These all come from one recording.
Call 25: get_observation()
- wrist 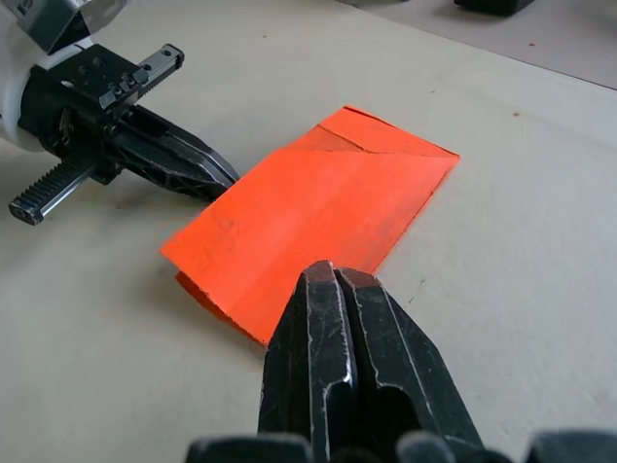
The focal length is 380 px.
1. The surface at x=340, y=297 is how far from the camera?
roughly 0.076 m
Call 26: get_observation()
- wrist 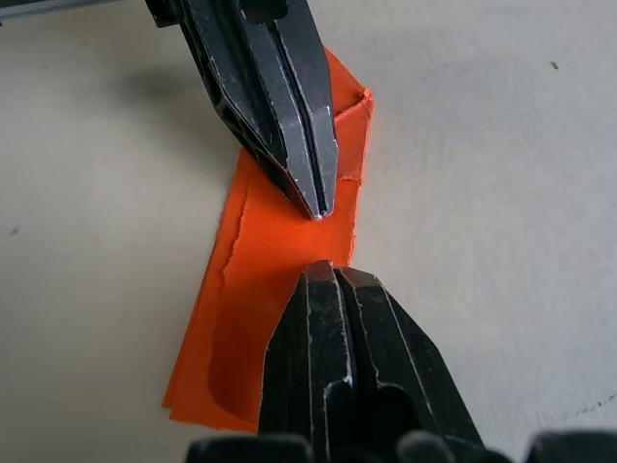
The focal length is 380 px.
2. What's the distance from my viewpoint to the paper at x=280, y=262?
roughly 0.110 m
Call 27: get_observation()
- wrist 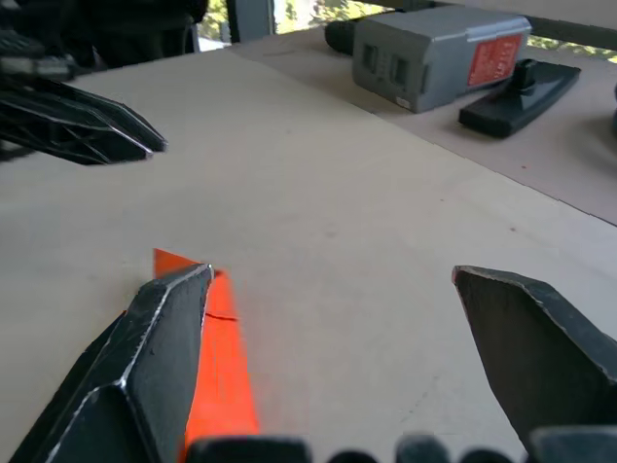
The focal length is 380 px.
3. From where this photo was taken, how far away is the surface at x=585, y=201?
roughly 0.277 m
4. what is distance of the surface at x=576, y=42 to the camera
roughly 0.608 m
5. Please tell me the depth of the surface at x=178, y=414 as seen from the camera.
roughly 0.074 m
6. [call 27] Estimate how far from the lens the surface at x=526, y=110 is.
roughly 0.368 m
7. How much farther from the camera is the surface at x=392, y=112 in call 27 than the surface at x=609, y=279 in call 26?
0.295 m
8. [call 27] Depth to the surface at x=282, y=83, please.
roughly 0.478 m
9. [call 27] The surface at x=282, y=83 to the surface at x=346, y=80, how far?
roughly 0.082 m
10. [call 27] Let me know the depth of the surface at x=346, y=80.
roughly 0.483 m
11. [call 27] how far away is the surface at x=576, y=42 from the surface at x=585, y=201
roughly 0.496 m
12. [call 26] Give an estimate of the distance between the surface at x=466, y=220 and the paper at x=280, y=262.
roughly 0.059 m
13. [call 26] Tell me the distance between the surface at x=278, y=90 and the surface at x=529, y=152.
roughly 0.090 m
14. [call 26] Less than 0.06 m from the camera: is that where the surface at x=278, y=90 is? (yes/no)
no
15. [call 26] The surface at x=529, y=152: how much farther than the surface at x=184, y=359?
roughly 0.032 m
